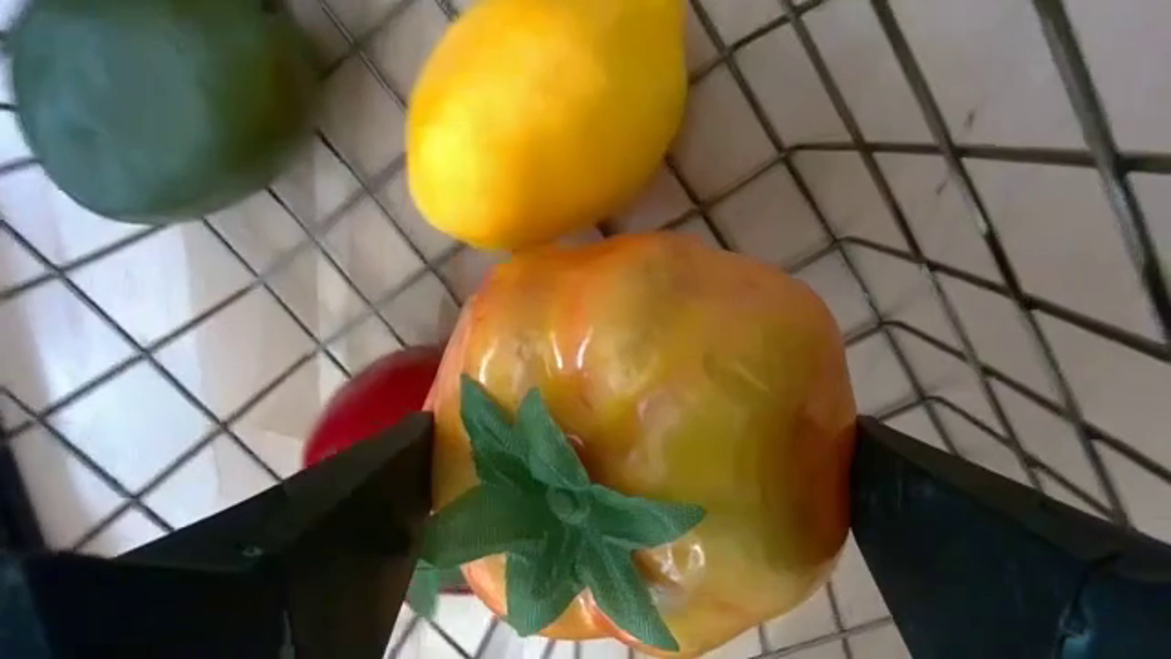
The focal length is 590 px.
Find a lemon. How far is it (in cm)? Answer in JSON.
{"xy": [540, 110], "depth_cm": 11.7}
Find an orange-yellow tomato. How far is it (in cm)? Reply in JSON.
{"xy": [641, 405], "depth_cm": 8.4}
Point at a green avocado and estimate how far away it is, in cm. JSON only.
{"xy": [147, 92], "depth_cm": 13.2}
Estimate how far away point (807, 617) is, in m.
0.228
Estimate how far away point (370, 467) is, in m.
0.080
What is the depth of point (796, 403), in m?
0.087
